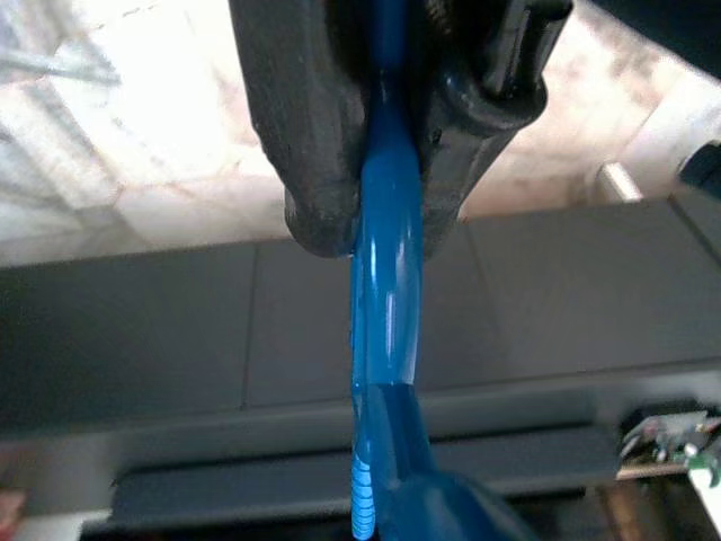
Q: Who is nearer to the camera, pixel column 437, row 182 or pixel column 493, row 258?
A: Closer: pixel column 437, row 182
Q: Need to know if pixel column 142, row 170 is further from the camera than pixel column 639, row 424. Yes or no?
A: Yes.
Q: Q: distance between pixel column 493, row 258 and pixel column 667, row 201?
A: roughly 36.8 cm
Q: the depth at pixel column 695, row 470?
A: Roughly 83.3 cm.
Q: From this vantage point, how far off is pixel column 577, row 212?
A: About 84.3 cm from the camera.
